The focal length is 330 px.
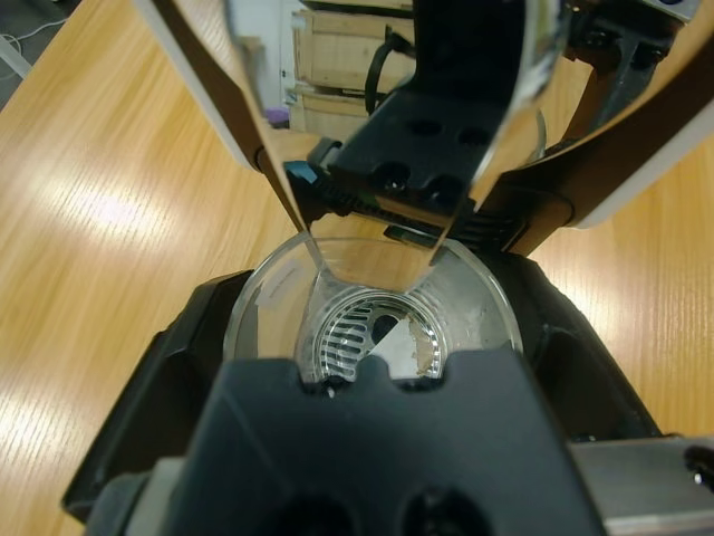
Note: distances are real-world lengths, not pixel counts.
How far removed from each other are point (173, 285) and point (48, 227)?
11.1 cm

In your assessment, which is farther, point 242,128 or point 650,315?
point 650,315

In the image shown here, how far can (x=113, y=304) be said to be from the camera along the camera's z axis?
0.210 metres

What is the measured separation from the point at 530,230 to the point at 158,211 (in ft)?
0.772

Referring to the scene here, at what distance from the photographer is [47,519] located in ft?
0.574

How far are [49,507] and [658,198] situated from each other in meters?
0.409

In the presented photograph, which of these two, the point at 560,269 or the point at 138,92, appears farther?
the point at 138,92

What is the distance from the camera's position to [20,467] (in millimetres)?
184

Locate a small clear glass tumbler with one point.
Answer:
[263,307]

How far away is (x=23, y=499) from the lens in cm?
17.8

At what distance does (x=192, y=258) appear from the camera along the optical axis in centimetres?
21.6

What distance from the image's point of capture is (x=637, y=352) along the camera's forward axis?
0.184m

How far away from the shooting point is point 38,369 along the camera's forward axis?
20.0 cm

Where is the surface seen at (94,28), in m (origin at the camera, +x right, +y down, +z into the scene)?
(-0.248, -0.239, 0.291)

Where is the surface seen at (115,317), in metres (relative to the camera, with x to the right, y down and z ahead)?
(-0.157, 0.018, 0.207)

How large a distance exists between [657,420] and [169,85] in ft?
1.311

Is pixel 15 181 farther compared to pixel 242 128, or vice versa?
pixel 15 181

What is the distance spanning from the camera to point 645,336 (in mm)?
186
